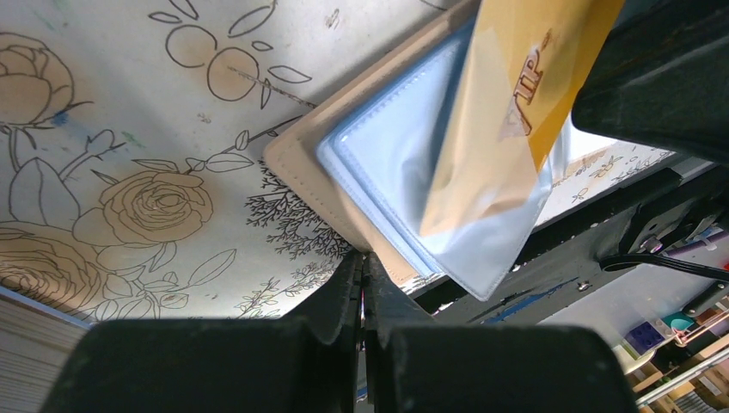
**Left or right of the claw is the tan cover at [290, 157]? Answer in a sentence.**
To grasp the tan cover at [290, 157], the jaws have to slide left.

